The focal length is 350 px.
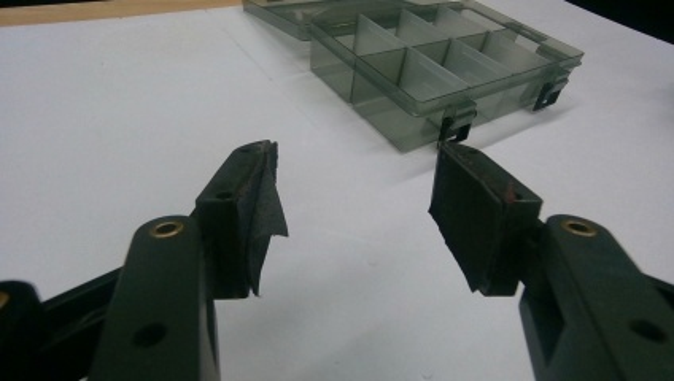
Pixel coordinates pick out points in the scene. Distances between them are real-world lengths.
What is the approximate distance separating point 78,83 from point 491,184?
11.34 inches

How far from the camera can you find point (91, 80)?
0.25m

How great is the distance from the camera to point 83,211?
17.4 centimetres

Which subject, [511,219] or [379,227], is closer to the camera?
[511,219]

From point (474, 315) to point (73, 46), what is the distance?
35.2 cm

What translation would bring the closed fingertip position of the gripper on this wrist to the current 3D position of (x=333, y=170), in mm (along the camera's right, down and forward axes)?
(-7, -8, 109)

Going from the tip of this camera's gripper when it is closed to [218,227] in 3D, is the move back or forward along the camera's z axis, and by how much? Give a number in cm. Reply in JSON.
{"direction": "back", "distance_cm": 3.1}

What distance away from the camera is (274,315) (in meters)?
0.15

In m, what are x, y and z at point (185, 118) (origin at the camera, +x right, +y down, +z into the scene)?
(-0.104, -0.050, 0.235)

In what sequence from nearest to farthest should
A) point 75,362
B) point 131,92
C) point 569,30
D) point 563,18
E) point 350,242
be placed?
point 75,362 < point 350,242 < point 131,92 < point 569,30 < point 563,18

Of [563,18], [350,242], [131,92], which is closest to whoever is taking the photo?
[350,242]

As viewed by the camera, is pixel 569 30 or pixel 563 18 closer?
pixel 569 30

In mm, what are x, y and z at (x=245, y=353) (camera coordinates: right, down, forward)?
(-37, 65, 138)

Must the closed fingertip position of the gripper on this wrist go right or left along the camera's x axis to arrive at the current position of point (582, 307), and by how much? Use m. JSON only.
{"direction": "right", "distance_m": 0.035}

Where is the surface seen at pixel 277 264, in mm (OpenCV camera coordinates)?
(-29, 36, 168)

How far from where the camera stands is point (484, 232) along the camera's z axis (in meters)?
0.08

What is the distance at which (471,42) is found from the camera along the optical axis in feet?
0.97

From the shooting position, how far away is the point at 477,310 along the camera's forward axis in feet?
0.54

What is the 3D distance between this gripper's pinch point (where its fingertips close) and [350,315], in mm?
77

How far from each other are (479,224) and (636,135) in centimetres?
30.8

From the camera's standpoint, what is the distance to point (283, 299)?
15.6 cm

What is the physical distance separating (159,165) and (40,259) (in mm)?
72

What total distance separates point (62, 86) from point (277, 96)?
15.0 cm

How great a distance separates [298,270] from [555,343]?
0.12 m

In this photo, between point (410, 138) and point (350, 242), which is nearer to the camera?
point (350, 242)

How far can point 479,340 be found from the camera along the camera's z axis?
15.4 cm

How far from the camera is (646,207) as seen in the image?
0.756 feet
